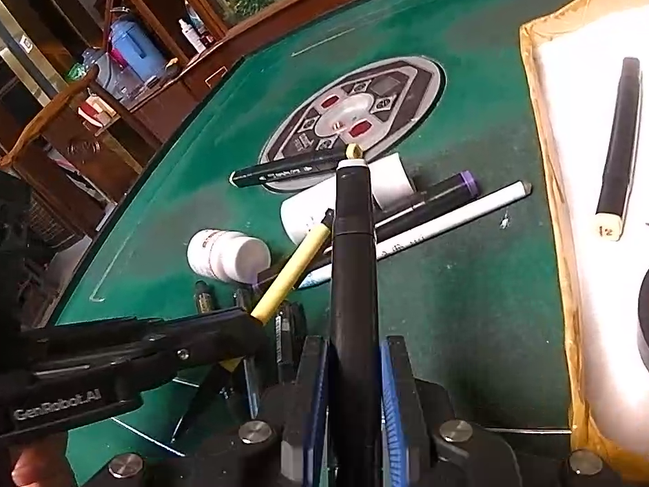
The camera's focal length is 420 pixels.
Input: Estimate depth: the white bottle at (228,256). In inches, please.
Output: The camera is 10.3 in from the white bottle at (228,256).
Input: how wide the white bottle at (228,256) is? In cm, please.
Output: It measures about 3.3 cm.
